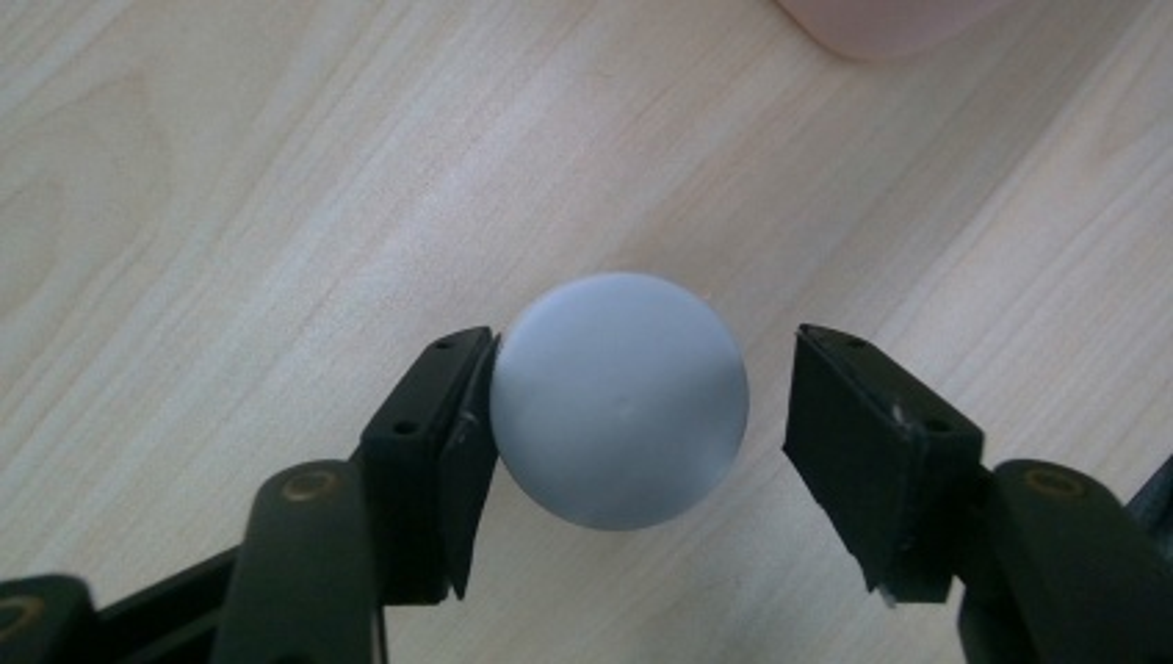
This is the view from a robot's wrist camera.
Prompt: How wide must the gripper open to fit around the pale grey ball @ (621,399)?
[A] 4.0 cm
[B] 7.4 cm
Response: A

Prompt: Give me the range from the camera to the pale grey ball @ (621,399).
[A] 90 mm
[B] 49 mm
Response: A

